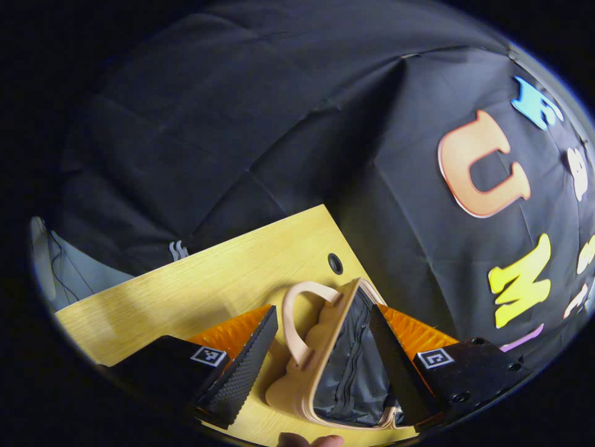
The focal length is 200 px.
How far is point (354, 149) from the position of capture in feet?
1.398

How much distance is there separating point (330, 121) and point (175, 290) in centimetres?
47.7

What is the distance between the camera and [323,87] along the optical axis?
345 millimetres

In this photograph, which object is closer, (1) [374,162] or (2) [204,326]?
(2) [204,326]

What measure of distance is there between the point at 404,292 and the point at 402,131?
483 millimetres

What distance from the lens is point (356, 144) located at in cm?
42.0

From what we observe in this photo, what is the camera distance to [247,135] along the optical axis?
401 mm

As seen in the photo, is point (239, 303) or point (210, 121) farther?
point (210, 121)

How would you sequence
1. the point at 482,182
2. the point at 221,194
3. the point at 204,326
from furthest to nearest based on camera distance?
1. the point at 221,194
2. the point at 482,182
3. the point at 204,326

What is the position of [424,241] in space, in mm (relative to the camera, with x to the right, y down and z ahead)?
(311, 50, 411)

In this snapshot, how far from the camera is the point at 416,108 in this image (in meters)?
0.331

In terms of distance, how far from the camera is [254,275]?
0.208 m

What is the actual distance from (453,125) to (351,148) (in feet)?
0.913

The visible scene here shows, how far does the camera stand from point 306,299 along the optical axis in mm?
240

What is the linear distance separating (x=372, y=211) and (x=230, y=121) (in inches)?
16.17

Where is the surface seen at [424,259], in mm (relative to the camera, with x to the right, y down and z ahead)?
(323, 107, 419)

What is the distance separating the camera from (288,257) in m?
0.272

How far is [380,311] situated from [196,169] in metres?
0.500

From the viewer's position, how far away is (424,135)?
0.348m

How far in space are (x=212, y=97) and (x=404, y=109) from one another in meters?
0.435

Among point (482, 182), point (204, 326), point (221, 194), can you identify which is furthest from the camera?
point (221, 194)

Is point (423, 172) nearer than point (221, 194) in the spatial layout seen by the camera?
Yes

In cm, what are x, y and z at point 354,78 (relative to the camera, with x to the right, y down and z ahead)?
(11.5, -39.6, 33.3)
